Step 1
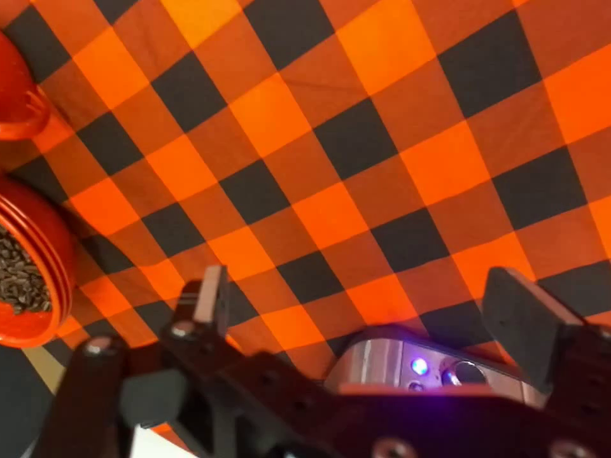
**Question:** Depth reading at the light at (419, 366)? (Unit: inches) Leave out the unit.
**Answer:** 13

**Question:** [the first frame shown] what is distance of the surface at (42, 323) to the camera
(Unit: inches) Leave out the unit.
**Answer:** 15

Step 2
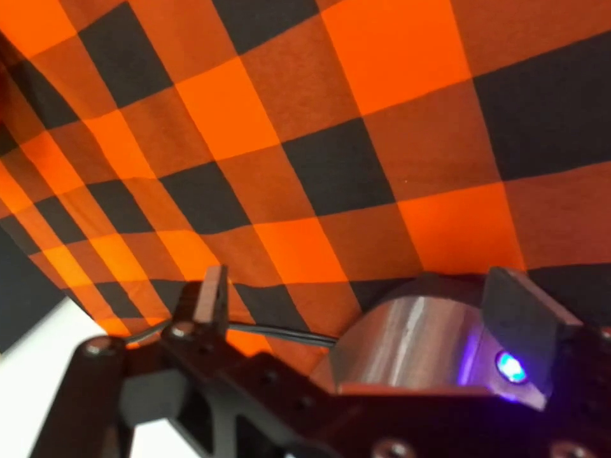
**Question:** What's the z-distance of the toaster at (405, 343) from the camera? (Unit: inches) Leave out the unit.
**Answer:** 7

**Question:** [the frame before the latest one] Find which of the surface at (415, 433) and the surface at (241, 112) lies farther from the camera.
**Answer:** surface at (241, 112)

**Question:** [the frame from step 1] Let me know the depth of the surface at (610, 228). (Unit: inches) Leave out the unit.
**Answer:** 11

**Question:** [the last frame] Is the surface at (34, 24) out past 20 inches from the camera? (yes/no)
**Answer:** no

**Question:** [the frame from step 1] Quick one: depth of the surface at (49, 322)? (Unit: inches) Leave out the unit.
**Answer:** 15

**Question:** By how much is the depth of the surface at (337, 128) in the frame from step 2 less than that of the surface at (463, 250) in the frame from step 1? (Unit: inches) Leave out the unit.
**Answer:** 5

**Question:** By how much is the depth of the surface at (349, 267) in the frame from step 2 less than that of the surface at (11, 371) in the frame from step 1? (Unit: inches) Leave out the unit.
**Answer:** 22

